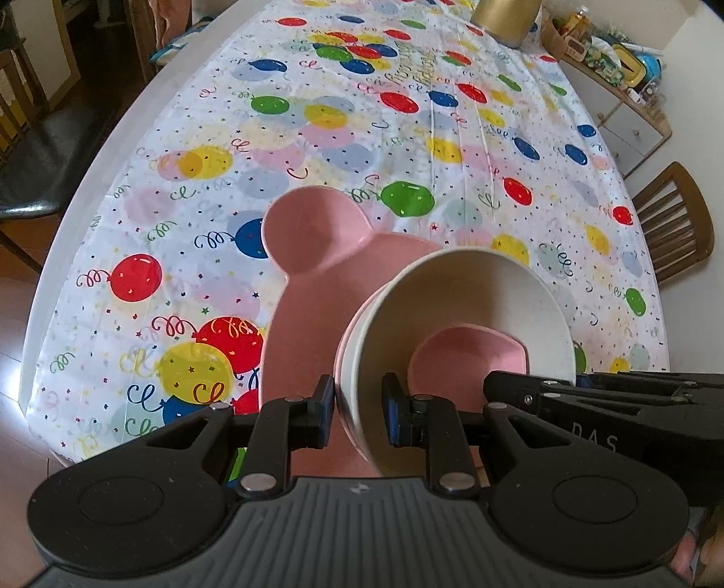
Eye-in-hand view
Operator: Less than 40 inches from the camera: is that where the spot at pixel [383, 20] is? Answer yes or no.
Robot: Yes.
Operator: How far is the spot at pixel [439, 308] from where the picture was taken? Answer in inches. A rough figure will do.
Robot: 6 inches.
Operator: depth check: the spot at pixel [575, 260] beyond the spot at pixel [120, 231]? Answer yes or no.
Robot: Yes.
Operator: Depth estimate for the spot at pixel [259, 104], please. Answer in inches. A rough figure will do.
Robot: 13 inches.
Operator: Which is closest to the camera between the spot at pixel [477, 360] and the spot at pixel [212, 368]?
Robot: The spot at pixel [477, 360].
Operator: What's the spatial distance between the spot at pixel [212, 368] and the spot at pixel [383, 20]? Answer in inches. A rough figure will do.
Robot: 26 inches.
